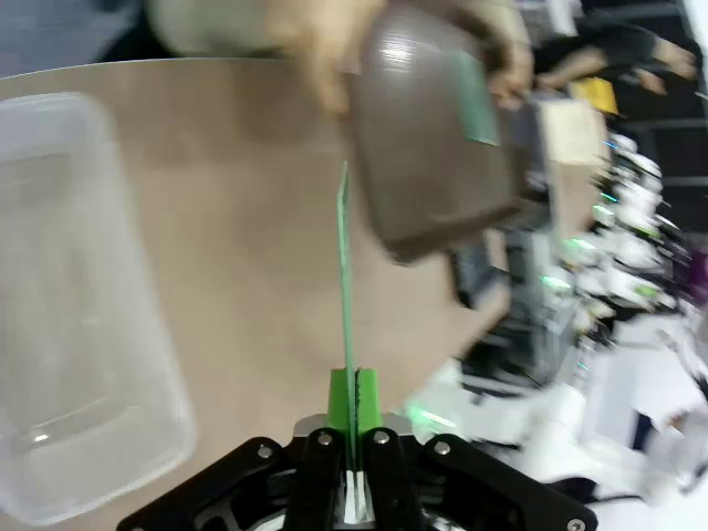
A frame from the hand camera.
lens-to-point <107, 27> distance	992 mm.
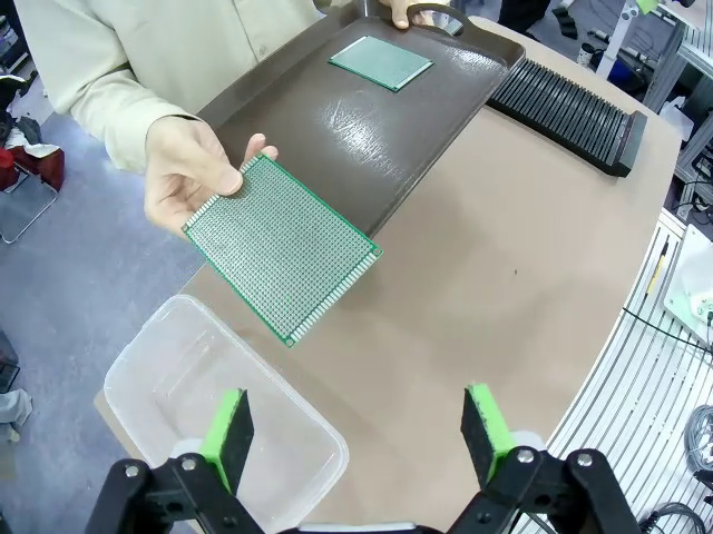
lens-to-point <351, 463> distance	512 mm.
